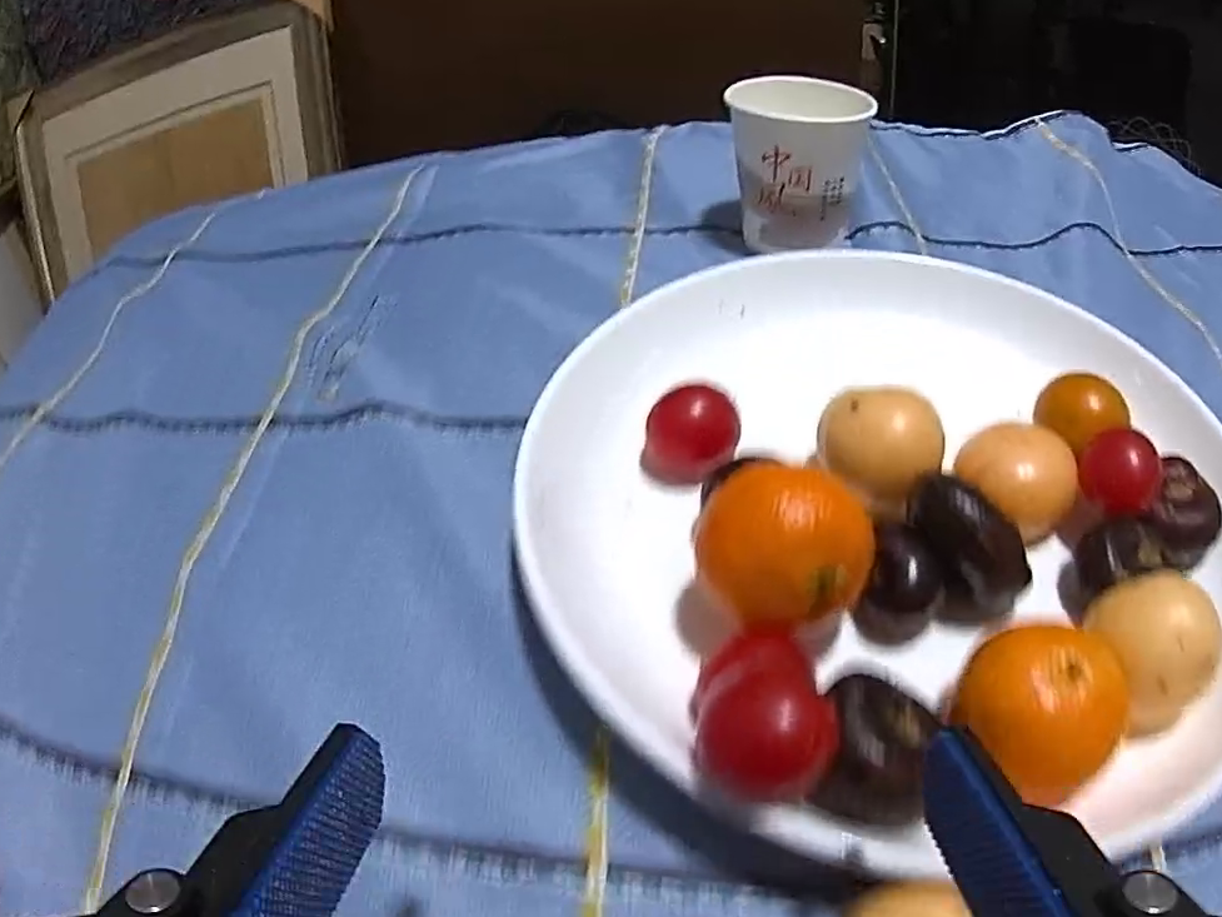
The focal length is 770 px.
> After flipping this image so top swaps with bottom, is the dark fruit seen at (873, 778) on the left or right?
Right
> After a horizontal flip (left swapped with right), which half of the image would the part of the white plate seen at (803, 327) be in, left or right?
Left
> If the photo is trimmed a little at a time from the bottom, which of the dark fruit seen at (873, 778) or the orange seen at (783, 541) gets cut off first?
The dark fruit
